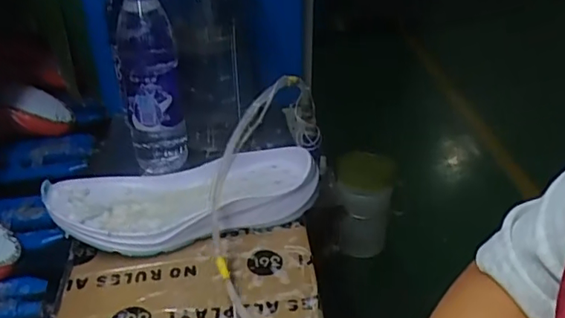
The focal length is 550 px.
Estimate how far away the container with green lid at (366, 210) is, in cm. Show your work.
Opposite edges: (368, 152), (352, 256)
True size ≈ 14.6 cm
Apparent size = √((368 - 352)² + (256 - 152)²) = 105 px
Distance = focal length × true size / apparent size = 550 × 14.6 / 105 = 76.5 cm
